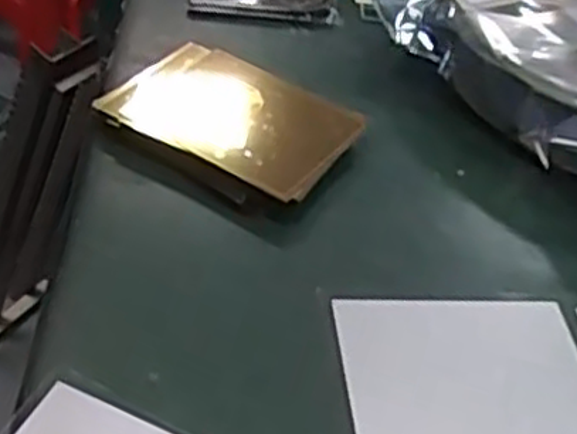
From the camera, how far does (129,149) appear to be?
445 millimetres

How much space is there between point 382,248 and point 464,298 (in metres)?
0.043

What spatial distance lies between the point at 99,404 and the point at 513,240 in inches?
8.03

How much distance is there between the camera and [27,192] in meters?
1.060

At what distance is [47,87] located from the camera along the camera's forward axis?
89.4cm

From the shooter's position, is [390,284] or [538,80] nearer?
[390,284]

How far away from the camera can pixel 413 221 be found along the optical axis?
43.2cm

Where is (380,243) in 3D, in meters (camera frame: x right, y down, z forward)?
(0.041, 0.012, 0.420)

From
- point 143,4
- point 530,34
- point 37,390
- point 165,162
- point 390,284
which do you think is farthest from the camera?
point 143,4

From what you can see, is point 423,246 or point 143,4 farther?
point 143,4

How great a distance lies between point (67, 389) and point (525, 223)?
0.744 ft

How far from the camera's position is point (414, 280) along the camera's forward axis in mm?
402

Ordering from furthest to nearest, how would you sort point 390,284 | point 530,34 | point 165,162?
point 530,34 → point 165,162 → point 390,284

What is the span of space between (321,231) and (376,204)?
0.121 feet

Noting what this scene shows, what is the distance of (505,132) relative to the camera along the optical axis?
0.491 metres

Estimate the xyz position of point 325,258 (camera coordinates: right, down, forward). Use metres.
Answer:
(0.016, 0.018, 0.410)

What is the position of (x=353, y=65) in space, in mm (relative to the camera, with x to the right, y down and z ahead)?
(37, -87, 532)

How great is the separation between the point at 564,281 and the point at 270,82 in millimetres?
178

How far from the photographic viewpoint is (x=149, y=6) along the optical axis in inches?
21.57

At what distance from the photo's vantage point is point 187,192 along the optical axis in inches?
16.98

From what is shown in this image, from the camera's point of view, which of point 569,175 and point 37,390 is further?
point 569,175

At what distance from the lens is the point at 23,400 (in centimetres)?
33.9

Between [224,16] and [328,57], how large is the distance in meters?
0.069
